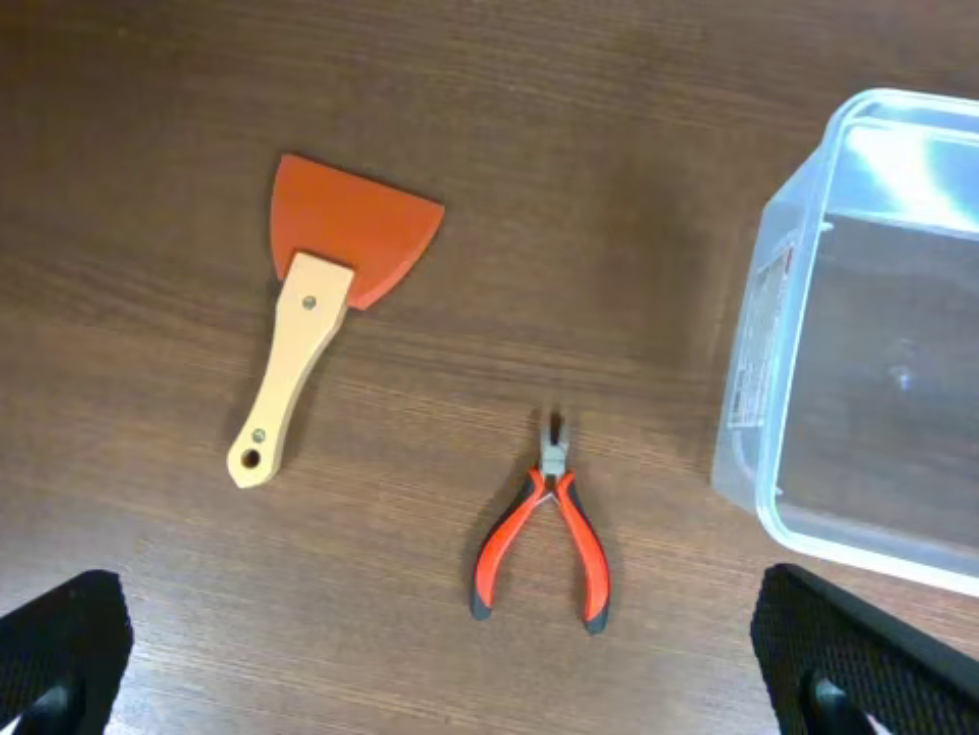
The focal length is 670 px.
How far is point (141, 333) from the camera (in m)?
0.380
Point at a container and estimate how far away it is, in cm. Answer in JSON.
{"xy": [908, 431], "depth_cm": 34.1}
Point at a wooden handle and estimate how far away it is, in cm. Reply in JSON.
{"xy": [315, 288], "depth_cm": 35.8}
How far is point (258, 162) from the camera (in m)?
0.384
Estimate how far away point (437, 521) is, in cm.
35.7
